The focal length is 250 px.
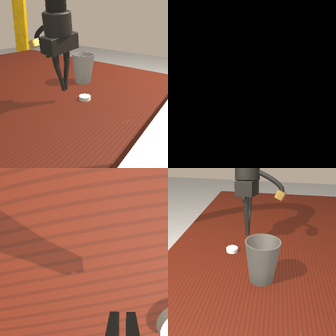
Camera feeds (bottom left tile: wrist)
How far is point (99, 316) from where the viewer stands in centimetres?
18.4

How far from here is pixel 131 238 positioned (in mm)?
163

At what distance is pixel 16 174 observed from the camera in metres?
0.15

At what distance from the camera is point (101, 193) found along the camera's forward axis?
6.02 inches

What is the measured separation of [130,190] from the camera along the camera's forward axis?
15.2cm

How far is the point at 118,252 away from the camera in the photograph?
16.7 cm

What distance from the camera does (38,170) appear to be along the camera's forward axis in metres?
0.15

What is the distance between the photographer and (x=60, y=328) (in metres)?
0.19
